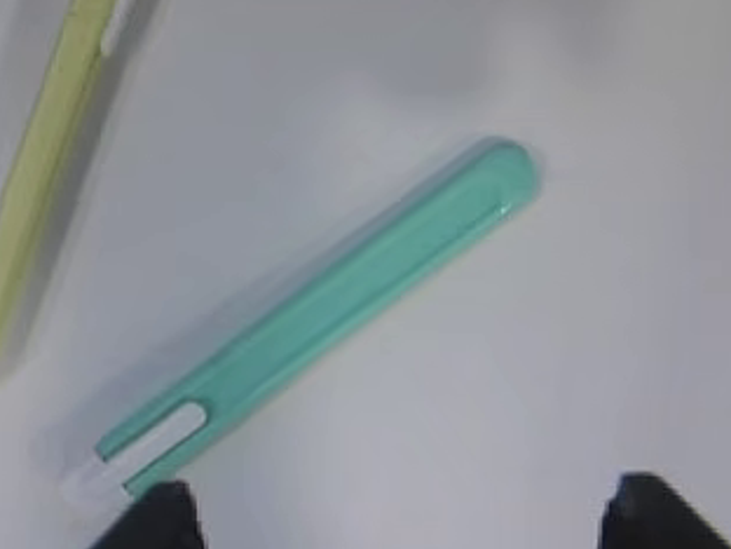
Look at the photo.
**Question:** How far back from the lens is the spot at pixel (563, 266)? No need to be exact. Spell it out.
**Answer:** Twenty-seven centimetres.

**Question:** The teal knife at (319, 317) — depth? No need to be exact. Spell it out.
**Answer:** Twenty-six centimetres.

**Question:** Report the depth value at the spot at pixel (298, 34). No need to be exact. Spell it out.
**Answer:** Twenty-six centimetres.

**Question:** How far is the teal knife at (319, 317) located from the spot at pixel (563, 266)? No need to be exact. Spell it out.
**Answer:** Six centimetres.

